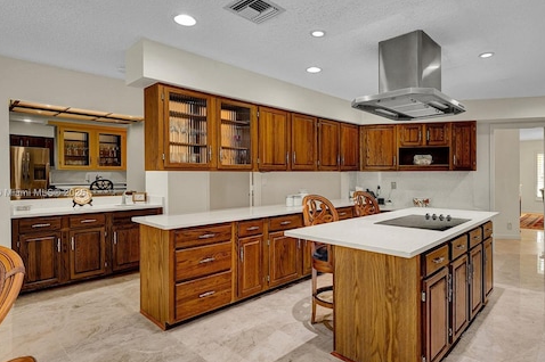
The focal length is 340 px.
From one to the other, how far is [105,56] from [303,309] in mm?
3221

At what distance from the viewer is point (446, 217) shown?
9.54 ft

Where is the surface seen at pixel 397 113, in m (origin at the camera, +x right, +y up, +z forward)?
(1.28, 0.69, 3.37)

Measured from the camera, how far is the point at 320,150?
4.92 meters

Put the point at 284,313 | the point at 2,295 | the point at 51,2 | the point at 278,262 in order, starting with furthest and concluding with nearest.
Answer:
the point at 278,262, the point at 284,313, the point at 51,2, the point at 2,295

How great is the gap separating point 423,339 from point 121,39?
11.0 feet

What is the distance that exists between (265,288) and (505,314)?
2310mm

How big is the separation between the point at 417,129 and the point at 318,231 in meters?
3.63

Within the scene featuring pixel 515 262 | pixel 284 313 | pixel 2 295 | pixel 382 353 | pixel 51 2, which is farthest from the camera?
pixel 515 262

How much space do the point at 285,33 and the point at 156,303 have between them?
2563 millimetres

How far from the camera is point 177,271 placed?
288 cm

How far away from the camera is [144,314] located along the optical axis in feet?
10.5

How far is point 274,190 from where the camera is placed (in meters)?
4.74

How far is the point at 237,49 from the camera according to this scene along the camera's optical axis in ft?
10.9

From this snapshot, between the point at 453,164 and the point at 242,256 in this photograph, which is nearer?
the point at 242,256

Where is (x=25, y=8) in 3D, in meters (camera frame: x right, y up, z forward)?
(-1.78, 1.25, 2.70)

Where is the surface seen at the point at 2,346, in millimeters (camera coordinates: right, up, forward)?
(-2022, -1260, 2726)

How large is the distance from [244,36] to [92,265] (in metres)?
3.21

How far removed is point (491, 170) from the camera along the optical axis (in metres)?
5.18

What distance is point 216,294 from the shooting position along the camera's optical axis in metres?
3.14

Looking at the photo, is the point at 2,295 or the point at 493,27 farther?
the point at 493,27

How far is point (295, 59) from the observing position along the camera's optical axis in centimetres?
358

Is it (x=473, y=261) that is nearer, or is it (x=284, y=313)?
(x=473, y=261)
